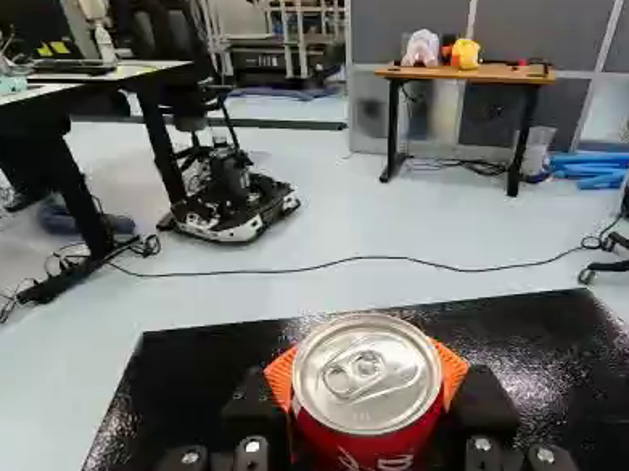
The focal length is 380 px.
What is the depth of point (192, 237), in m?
2.113
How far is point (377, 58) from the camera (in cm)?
270.1
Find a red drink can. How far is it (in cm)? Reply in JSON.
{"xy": [365, 368], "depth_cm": 15.3}
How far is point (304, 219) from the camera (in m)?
2.283
